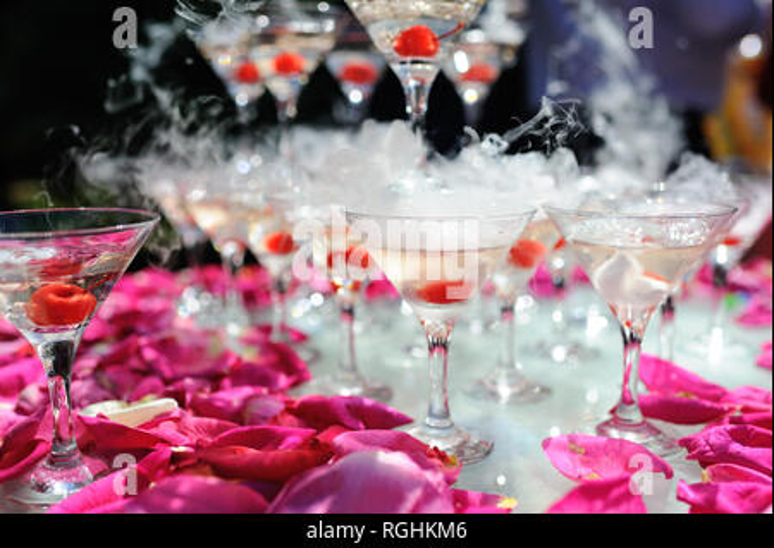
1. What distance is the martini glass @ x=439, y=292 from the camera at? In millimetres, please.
581 mm
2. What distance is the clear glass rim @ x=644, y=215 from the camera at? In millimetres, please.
565 mm
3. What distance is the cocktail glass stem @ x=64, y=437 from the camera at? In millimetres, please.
563 mm
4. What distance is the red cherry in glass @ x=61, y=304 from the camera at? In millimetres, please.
540 mm
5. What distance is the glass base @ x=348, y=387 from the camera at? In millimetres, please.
706 mm
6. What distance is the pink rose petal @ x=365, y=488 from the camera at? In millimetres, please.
481 mm
